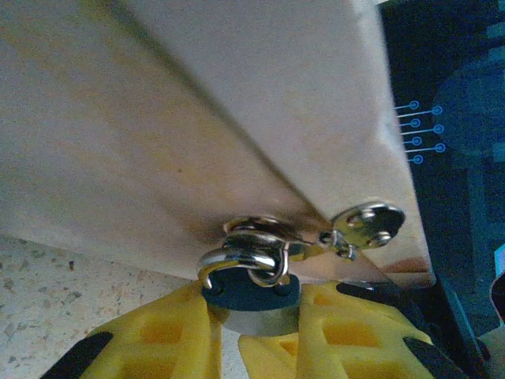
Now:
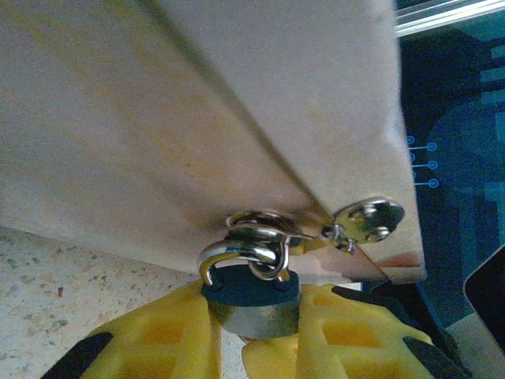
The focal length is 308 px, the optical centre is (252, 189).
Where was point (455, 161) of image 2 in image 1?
[462, 124]
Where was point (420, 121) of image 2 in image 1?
[423, 85]
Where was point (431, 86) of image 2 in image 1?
[434, 46]
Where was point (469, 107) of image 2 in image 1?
[475, 66]
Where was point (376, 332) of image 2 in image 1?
on the gripper
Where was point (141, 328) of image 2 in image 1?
on the gripper
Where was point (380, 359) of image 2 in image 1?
on the gripper
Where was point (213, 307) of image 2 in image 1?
on the gripper
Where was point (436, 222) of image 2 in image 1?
[444, 188]
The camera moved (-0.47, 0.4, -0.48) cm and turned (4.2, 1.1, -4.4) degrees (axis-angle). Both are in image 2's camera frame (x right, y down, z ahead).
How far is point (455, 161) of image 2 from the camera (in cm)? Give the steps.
Match in image 1: (462, 124)
Lens distortion: small
Corrected for the turn = (462, 124) rotated by (-4.2, -1.1, 4.4) degrees = (455, 164)
Shift in y = 164 - 161 = 3 px, too small to triangulate
Estimated depth ~ 58.3 cm
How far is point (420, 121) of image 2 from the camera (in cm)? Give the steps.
Match in image 1: (423, 85)
Lens distortion: small
Corrected for the turn = (423, 85) rotated by (-4.2, -1.1, 4.4) degrees = (418, 123)
Shift in x = 418 - 420 = -2 px, too small to triangulate
Estimated depth ~ 62.4 cm
